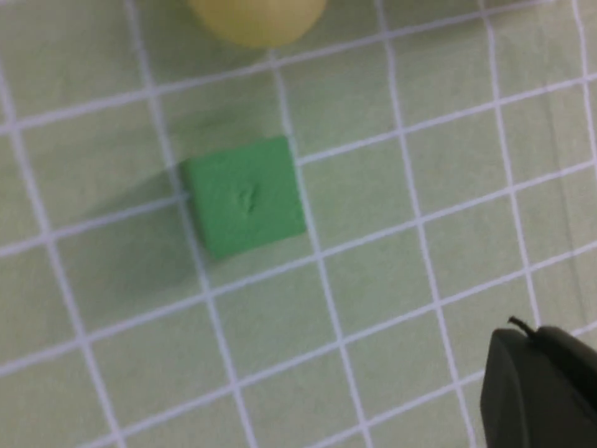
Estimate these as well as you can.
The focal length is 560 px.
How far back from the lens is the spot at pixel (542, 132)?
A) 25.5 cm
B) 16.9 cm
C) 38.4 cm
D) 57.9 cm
A) 25.5 cm
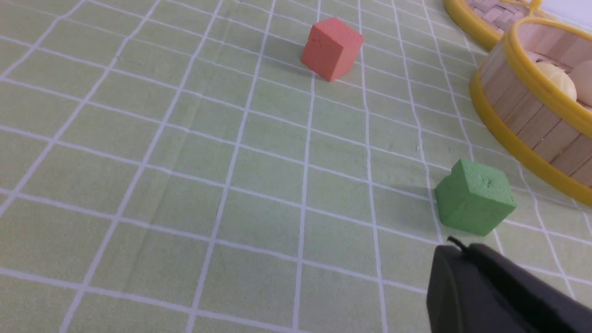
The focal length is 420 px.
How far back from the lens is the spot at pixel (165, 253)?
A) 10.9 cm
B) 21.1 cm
B) 21.1 cm
